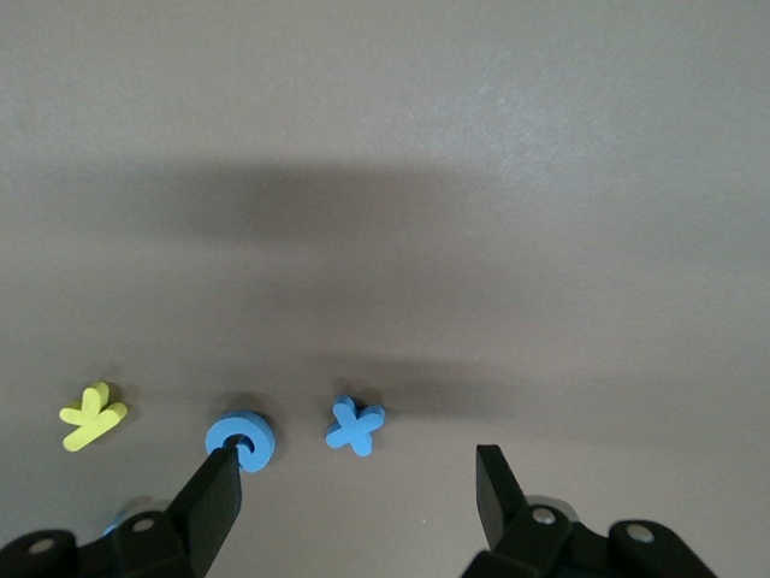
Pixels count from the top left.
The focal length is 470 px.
Distance from the claw tips to the yellow letter is estimated at 14.2 centimetres.
